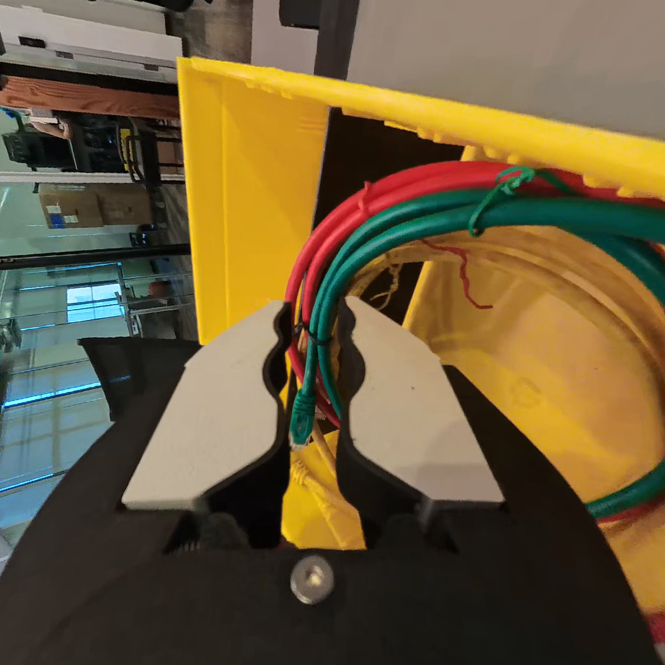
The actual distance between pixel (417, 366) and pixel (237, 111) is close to 217 millimetres.
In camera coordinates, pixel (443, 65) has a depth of 176 millimetres.
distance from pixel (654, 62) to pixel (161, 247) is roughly 1606 millimetres
